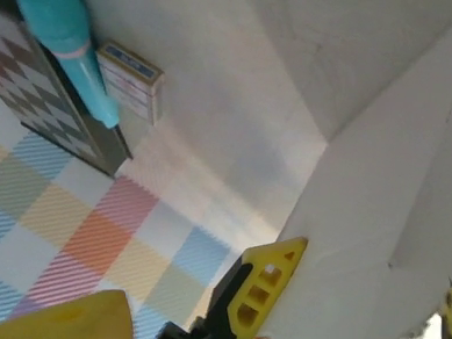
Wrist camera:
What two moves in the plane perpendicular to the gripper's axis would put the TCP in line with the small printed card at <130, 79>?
Left: 13.5 cm, down: 5.8 cm
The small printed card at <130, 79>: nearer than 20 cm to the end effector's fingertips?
No
